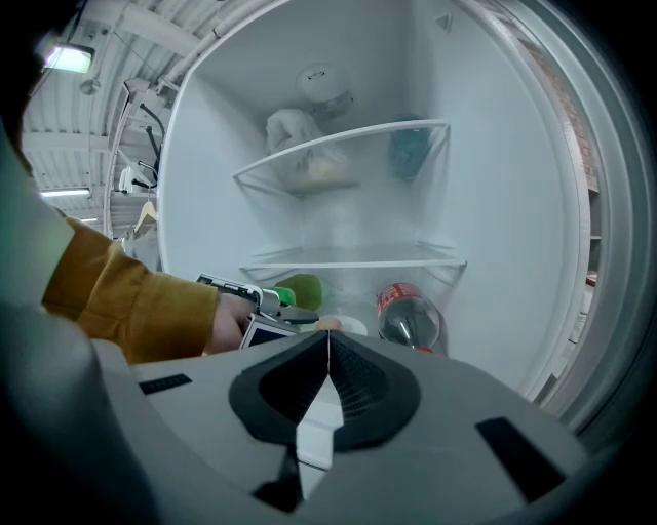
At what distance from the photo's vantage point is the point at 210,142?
0.718 ft

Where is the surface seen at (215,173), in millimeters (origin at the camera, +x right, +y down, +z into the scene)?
(-225, -171, 243)

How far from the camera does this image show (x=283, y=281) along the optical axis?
38.8cm

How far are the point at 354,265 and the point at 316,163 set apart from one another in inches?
12.39

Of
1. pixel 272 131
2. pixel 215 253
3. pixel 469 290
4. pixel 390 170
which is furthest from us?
pixel 390 170

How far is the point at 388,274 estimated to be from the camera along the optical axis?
47.5cm

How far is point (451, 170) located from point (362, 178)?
0.284 metres

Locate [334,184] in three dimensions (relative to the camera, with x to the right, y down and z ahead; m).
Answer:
(0.015, -0.232, 0.443)

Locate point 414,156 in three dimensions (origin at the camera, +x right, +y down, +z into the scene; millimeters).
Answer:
(176, -216, 263)

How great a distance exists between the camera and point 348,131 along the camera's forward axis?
0.628ft

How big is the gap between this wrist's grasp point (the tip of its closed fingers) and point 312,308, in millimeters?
316

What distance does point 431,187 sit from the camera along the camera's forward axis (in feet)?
0.895

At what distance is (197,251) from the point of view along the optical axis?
8.83 inches

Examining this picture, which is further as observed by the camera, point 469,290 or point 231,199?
point 231,199

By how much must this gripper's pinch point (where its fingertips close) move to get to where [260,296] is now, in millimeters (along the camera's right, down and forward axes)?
(-73, -10, 64)

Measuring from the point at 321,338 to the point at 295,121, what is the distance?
42.9cm

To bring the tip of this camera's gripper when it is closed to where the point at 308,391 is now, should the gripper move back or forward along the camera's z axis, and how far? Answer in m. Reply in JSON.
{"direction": "back", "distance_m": 0.024}

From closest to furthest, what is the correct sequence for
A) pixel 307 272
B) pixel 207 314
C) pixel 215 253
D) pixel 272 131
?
pixel 207 314, pixel 215 253, pixel 272 131, pixel 307 272

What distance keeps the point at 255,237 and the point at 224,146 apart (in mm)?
220

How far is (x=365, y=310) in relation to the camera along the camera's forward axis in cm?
46.9

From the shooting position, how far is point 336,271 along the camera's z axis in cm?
52.8

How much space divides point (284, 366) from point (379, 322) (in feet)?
0.746

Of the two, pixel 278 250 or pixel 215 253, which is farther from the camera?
pixel 278 250

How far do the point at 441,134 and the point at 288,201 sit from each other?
435mm

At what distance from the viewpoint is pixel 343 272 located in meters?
0.522

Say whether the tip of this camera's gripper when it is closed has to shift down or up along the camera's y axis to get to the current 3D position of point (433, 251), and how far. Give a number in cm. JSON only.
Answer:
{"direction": "up", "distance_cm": 7.0}
